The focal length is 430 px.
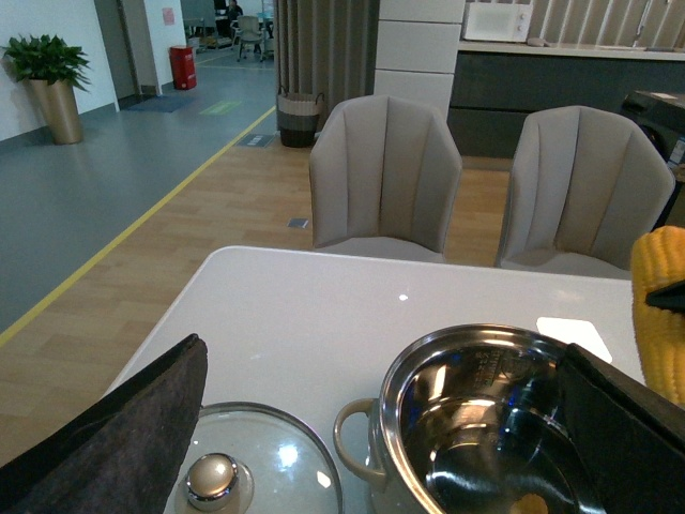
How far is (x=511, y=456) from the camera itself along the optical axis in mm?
420

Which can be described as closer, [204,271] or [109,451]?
[109,451]

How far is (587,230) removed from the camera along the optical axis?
1416mm

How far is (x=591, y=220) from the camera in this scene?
4.574 feet

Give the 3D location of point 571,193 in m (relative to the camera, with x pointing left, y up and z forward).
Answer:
(-0.749, 0.225, 1.381)

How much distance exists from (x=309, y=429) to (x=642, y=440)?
0.442 meters

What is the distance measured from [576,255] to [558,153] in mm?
361

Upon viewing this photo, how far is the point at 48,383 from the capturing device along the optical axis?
1557mm

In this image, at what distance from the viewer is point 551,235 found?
1.452 meters

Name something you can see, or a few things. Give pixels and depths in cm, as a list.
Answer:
- lid (250, 471): 44.0 cm

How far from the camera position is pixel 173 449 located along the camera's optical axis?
8.5 cm

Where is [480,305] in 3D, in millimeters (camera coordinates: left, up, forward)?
(-235, -73, 720)

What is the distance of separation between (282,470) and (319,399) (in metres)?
0.108

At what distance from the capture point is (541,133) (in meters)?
1.307

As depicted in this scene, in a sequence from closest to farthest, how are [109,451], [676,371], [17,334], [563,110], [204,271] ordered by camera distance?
[109,451] → [676,371] → [204,271] → [563,110] → [17,334]

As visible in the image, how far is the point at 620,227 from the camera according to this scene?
1.345 meters

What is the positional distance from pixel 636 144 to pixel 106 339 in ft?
6.700

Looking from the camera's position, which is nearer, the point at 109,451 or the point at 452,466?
the point at 109,451
